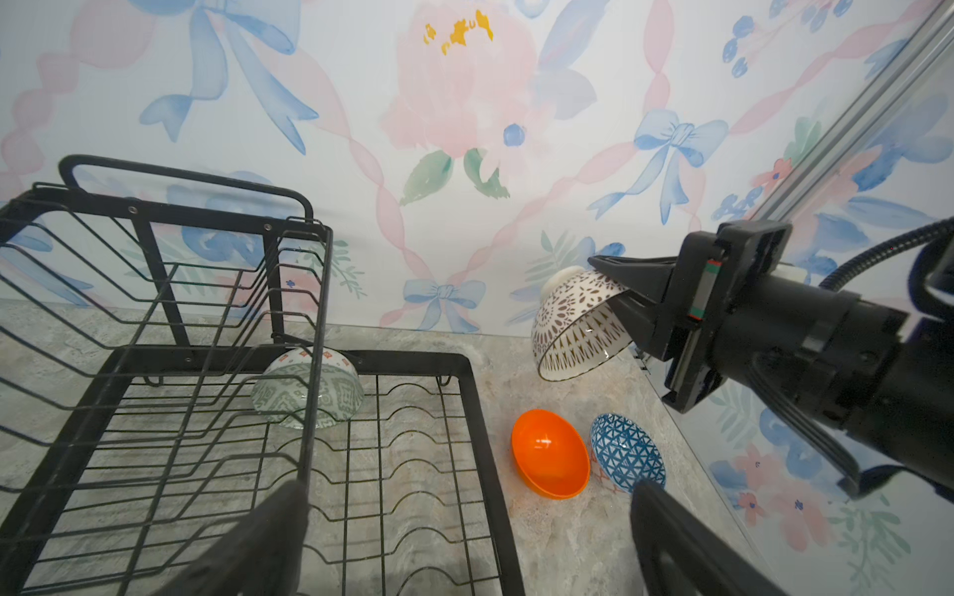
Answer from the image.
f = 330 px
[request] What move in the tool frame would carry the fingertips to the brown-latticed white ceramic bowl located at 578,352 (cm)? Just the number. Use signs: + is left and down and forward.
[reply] (-10.3, 8.5, 19.3)
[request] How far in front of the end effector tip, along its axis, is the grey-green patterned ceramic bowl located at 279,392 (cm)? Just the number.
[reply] 24.4
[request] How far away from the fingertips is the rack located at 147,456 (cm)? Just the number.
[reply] 44.1
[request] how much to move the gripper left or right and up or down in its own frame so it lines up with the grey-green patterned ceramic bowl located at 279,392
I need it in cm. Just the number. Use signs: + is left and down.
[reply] (21.5, 16.7)
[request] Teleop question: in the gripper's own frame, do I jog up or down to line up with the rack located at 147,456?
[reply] down
